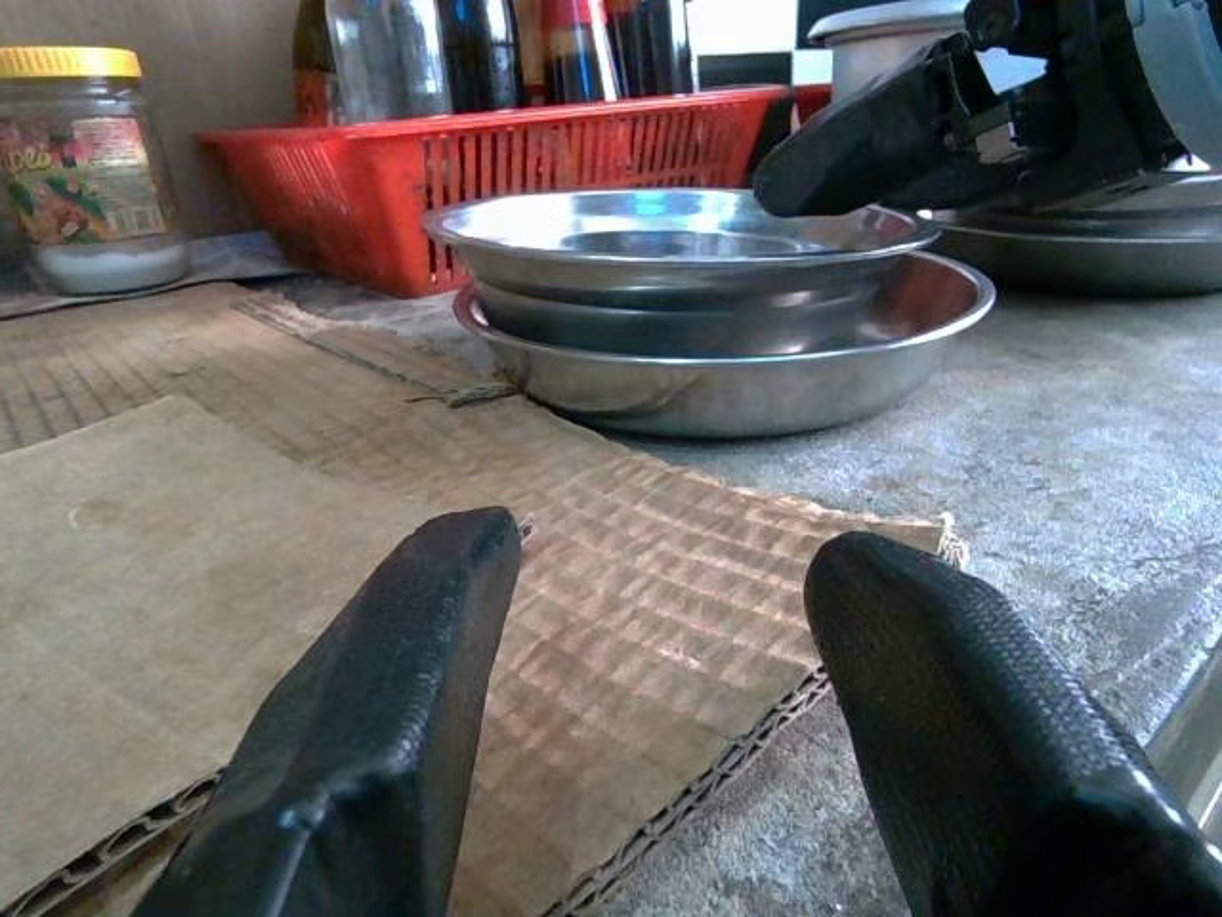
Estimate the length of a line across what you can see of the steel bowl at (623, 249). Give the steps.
True size ≈ 12.1 cm
Edge pixels: (455, 249), (915, 249)
Size in pixels = 915 - 455 = 460 px
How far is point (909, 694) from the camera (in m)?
0.076
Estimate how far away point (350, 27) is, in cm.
37.0
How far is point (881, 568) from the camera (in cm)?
8.8
